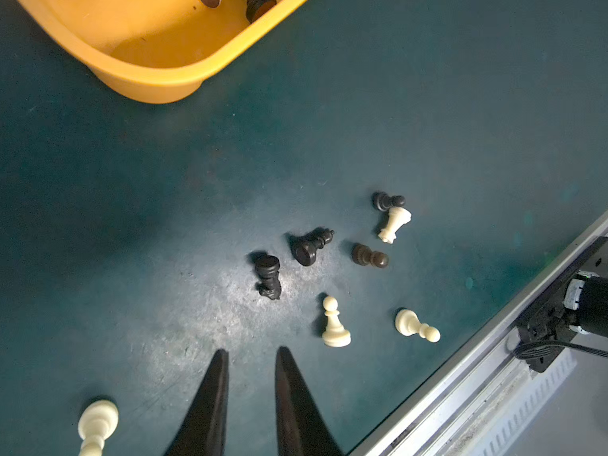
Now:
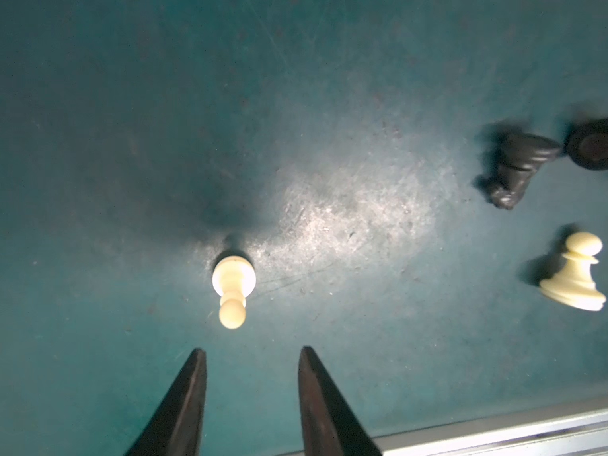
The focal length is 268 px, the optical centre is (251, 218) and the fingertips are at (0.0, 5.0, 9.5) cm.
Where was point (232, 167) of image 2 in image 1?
[79, 334]
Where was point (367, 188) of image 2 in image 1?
[186, 314]
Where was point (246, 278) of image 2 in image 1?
[108, 417]
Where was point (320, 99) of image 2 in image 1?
[134, 272]
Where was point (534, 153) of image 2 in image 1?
[267, 270]
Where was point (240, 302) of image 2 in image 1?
[97, 444]
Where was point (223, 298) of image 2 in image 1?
[85, 445]
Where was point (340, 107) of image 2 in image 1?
[149, 272]
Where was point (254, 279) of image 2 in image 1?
[116, 415]
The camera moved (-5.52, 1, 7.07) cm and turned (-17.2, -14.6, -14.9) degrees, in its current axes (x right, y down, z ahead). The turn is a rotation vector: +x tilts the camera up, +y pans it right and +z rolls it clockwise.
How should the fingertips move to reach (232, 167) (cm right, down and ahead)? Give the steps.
Same point in image 1: (79, 334)
Lens distortion: small
Corrected for the turn = (79, 334) rotated by (17.2, 14.6, 14.9) degrees = (159, 209)
Shift in x = 159 - 232 = -73 px
Pixels from centre = 159 - 251 = -92 px
Depth = (focal length * move right - pixels from centre * move ahead) / shift = (268 * (-5.52) - (-92) * 7.07) / (-73) = (-1479.36 - (-650.44)) / (-73) = -828.92 / (-73) = 11.4 cm
Right of the camera ~ -0.8 cm
Down from the camera ~ -2.0 cm
From the fingertips = (right, down, depth) - fingertips = (-0.8, -2.0, 11.4) - (0.0, 5.0, 9.5) = (-0.8, -7.0, 1.9) cm
Is that point where the fingertips would close? no
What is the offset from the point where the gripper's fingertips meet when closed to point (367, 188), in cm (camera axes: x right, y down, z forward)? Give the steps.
Same point in image 1: (186, 314)
Lens distortion: small
Corrected for the turn = (186, 314) rotated by (17.2, 14.6, 14.9) degrees = (246, 219)
Shift in x = 246 - 367 = -121 px
Pixels from centre = 246 - 251 = -5 px
Depth = (focal length * move right - pixels from centre * move ahead) / shift = (268 * (-5.52) - (-5) * 7.07) / (-121) = (-1479.36 - (-35.35)) / (-121) = -1444.01 / (-121) = 11.9 cm
Right of the camera = (x - centre x) * depth / focal length = (367 - 251) * 11.9 / 268 = 5.2 cm
Down from the camera = (y - centre y) * depth / focal length = (188 - 218) * 11.9 / 268 = -1.3 cm
From the fingertips = (right, down, depth) - fingertips = (5.2, -1.3, 11.9) - (0.0, 5.0, 9.5) = (5.2, -6.3, 2.4) cm
Is that point where the fingertips would close? no
